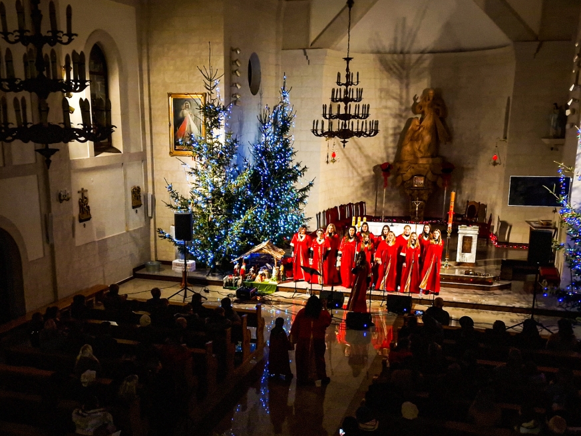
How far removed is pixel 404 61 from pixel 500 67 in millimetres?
2880

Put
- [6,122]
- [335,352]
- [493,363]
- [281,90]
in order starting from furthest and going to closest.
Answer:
[281,90] > [335,352] > [493,363] > [6,122]

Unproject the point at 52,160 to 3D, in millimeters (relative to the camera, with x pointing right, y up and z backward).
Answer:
(-4697, 1138, -10263)

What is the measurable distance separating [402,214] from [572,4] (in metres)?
7.75

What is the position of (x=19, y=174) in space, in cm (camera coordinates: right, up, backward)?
(-503, 81, -963)

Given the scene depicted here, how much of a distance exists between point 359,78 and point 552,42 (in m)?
5.04

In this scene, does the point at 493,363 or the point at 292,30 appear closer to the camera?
the point at 493,363

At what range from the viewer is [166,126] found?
43.3 ft

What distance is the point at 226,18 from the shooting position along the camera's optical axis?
12718mm

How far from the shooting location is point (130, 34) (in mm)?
12511

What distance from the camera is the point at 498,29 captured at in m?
15.1

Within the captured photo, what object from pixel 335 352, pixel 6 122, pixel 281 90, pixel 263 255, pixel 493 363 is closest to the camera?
pixel 6 122

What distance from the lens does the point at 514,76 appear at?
50.2ft

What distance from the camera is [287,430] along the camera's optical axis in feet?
22.9

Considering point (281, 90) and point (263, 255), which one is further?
point (281, 90)

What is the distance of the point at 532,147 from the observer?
50.8ft

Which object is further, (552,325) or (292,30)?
(292,30)

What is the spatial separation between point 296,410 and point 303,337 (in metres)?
1.01

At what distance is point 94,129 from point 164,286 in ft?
26.4

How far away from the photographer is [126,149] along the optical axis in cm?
1262

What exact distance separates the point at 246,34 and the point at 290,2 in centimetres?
249

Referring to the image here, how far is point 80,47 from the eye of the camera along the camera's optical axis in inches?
426

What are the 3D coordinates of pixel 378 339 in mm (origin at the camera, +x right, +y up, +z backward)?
(1551, -2167, -9918)
